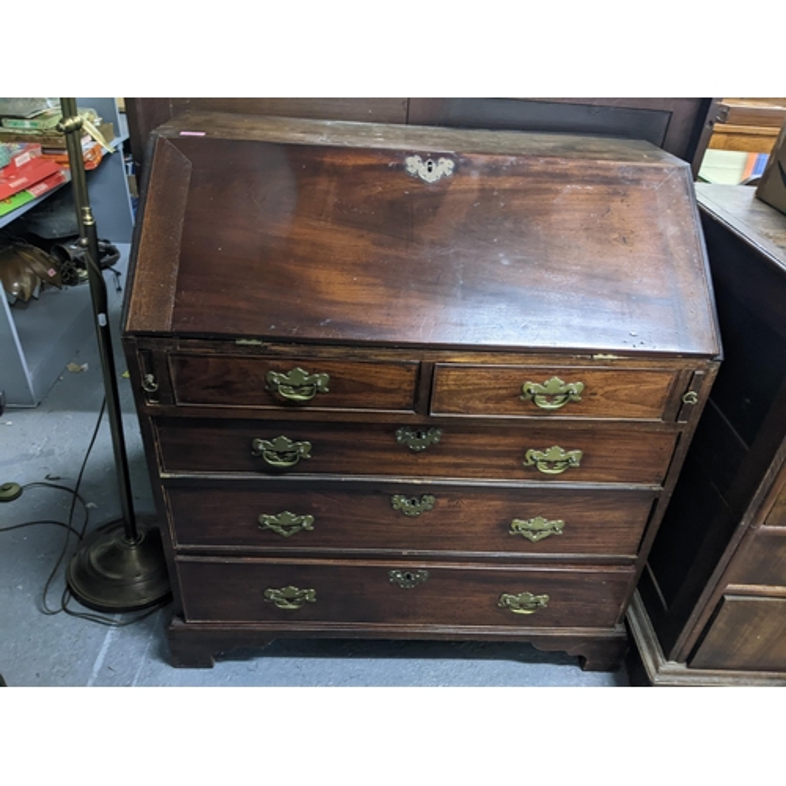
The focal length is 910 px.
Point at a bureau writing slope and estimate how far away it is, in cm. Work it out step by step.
Location: (411, 378)
Endpoints: (132, 378), (712, 378)
Span in the image = 712 - 132 = 580 px
Actual span ≈ 94.0 cm
Depth = focal length × actual span / span in the image = 910 × 94.0 / 580 = 147.5 cm
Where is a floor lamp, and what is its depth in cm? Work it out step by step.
Location: (121, 541)
Endpoints: (69, 98), (126, 607)
Span in the image = √((126 - 69)² + (607 - 98)²) = 512 px
Actual span ≈ 107.6 cm
Depth = focal length × actual span / span in the image = 910 × 107.6 / 512 = 191.2 cm
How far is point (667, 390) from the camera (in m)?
1.451
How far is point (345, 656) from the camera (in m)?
1.847
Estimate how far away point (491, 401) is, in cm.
145.8
